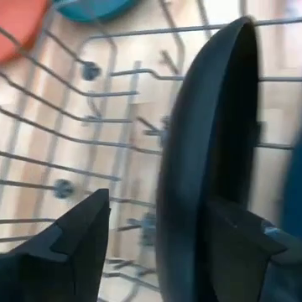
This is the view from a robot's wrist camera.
how far should the hand go to the side and up or down to be in front of the black plate located at <207, 143>
I need it in centimetres. Right: 1.8 centimeters; up: 2.6 centimeters
